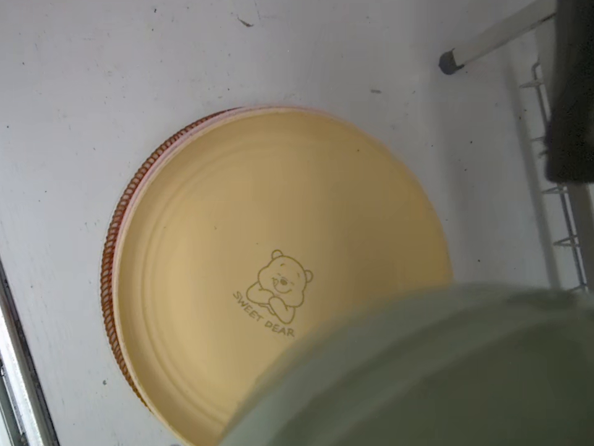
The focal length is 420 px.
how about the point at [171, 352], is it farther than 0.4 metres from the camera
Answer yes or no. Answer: no
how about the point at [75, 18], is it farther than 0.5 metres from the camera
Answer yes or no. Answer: no
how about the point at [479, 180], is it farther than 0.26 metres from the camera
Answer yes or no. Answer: yes
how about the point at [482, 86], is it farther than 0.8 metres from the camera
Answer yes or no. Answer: no
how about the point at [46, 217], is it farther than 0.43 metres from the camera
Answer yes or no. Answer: no
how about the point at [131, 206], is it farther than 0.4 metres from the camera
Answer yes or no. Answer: no
